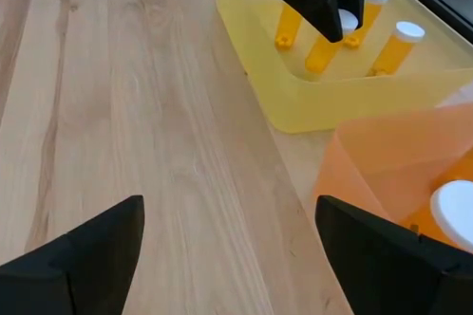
Operator: For a time-of-flight sensor at the lens, would the wide white cap at <408, 30> or the round white cap at <465, 203> return its echo later? Answer the round white cap at <465, 203> or the wide white cap at <408, 30>. Format: JSON
Robot: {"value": "the wide white cap"}
Operator: If I poke the round white cap at <465, 203> on its left side, will it slide toward the centre of the photo? Format: JSON
Robot: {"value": "no"}
Operator: To slide the round white cap at <465, 203> toward the centre of the photo, which side of it should I push, left or right? Format: JSON
Robot: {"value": "right"}
Operator: Under the convention that brightness falls off with distance from the lens in a depth image, which object shows up more brightly, the wide white cap at <408, 30> or the round white cap at <465, 203>? Format: JSON
Robot: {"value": "the round white cap"}
